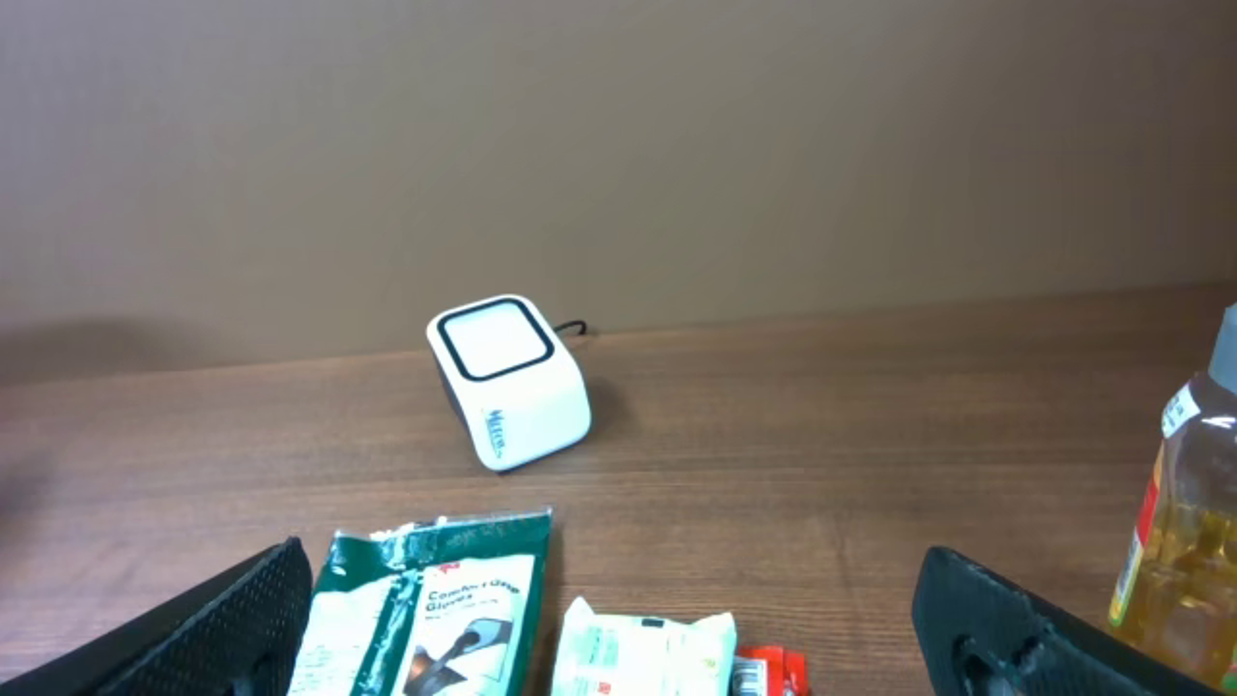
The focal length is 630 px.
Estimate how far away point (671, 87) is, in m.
0.534
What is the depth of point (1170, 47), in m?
0.488
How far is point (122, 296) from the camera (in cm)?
67.5
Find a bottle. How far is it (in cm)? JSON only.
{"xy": [1174, 598], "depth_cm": 22.3}
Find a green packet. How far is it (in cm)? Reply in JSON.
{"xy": [428, 592], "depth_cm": 32.9}
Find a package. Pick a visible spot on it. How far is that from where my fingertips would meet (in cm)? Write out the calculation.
Where the fingertips would meet: at (610, 576), depth ~ 9.5 cm
Package: at (629, 656), depth ~ 26.8 cm
Ahead = object depth - fingertip depth = 26.8 - 9.5 = 17.3 cm
Right of the fingertips ~ 0.8 cm
Down from the fingertips ~ 9.8 cm
Straight-line distance = sqrt(ahead**2 + right**2 + down**2) = sqrt(17.3**2 + 0.8**2 + 9.8**2) = 19.9 cm
